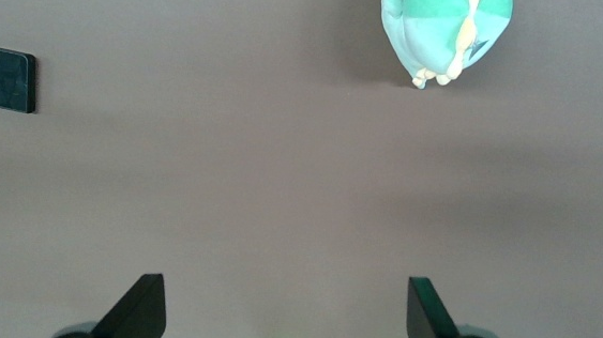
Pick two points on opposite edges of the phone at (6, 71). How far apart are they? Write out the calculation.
True size ≈ 8.3 cm
Endpoints: (6, 49), (6, 108)
Size in pixels = 108 - 49 = 59 px
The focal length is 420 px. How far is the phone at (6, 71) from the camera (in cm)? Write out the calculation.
Depth = focal length * true size / size in pixels = 420 * 8.3 / 59 = 59.1 cm
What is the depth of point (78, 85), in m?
0.589
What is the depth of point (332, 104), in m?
0.581
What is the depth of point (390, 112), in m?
0.580
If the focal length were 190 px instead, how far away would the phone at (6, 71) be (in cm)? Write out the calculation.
Depth = focal length * true size / size in pixels = 190 * 8.3 / 59 = 26.7 cm
